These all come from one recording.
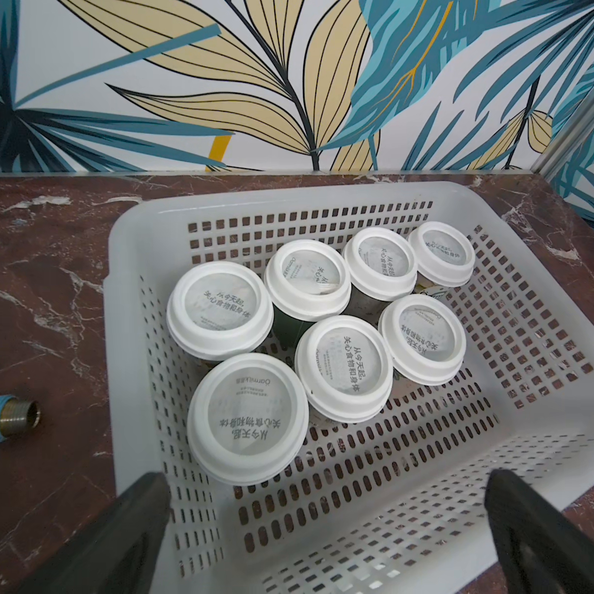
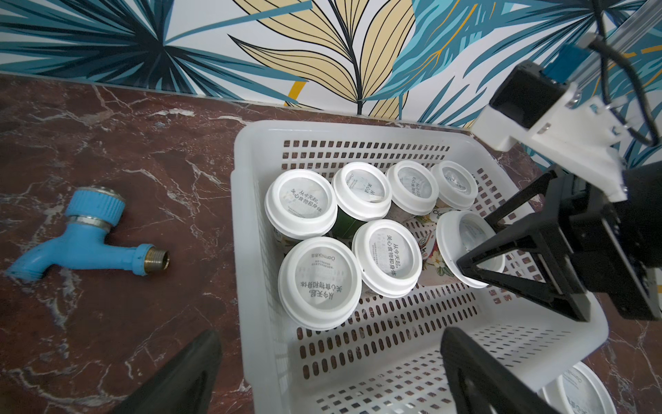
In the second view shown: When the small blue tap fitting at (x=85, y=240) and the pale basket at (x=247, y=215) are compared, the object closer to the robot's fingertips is the pale basket.
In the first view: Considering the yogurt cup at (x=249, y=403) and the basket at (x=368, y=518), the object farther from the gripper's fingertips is the basket.
